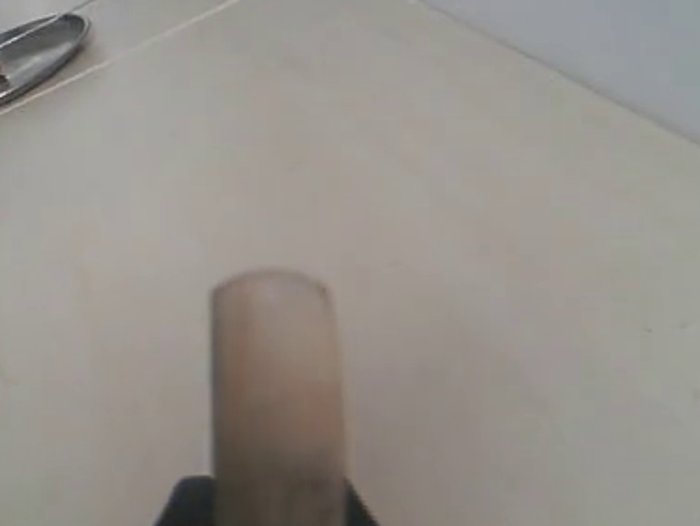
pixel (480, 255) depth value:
16 inches
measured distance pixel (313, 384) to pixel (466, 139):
17 inches
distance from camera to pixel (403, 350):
15 inches
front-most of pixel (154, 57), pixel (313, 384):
pixel (313, 384)
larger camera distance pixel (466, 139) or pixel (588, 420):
pixel (466, 139)
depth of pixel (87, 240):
21 inches
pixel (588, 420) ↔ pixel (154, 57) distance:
21 inches
